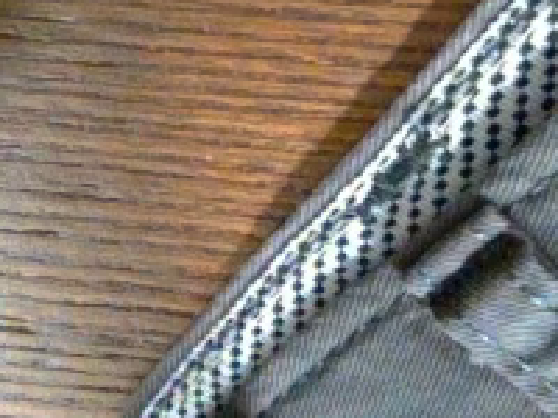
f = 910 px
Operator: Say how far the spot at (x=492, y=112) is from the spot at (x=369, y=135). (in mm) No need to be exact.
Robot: 10mm
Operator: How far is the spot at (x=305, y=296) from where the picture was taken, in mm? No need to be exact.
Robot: 86mm
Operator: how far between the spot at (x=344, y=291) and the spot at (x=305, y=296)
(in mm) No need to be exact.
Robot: 4mm
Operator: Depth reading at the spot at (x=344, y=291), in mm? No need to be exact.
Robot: 86mm
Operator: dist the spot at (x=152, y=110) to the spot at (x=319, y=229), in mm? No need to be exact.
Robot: 19mm
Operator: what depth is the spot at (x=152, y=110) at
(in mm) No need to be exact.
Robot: 81mm
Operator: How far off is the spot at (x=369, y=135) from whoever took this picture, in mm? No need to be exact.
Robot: 79mm
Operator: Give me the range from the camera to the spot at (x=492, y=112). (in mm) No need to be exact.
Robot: 77mm
